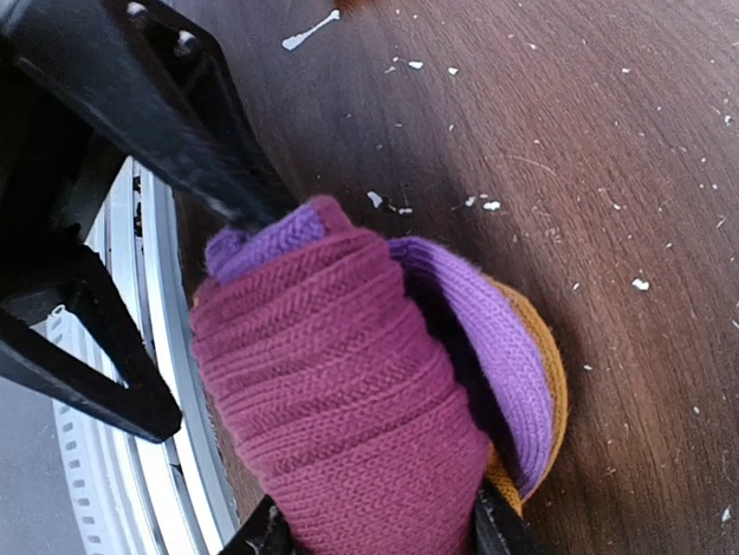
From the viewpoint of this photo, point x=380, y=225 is 13.0 cm away.
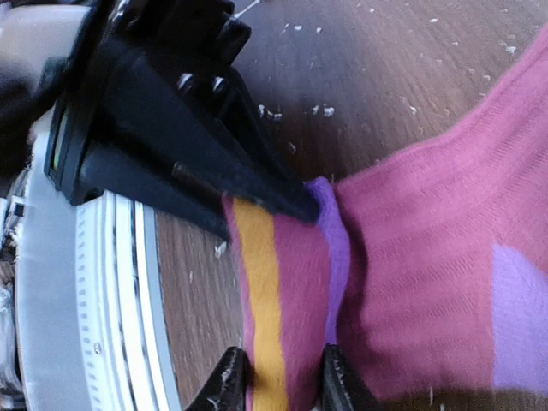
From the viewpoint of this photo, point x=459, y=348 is 7.5 cm away.
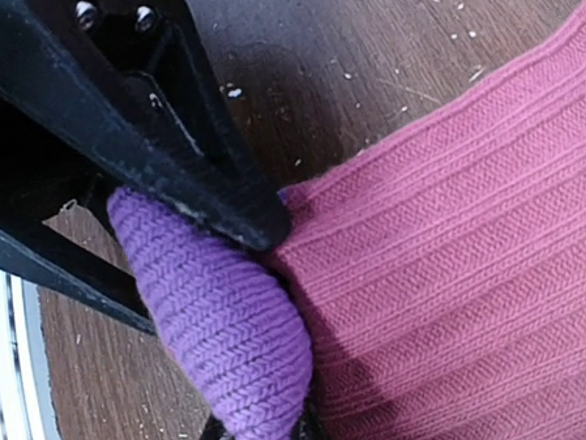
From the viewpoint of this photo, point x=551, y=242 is 8.0 cm away.
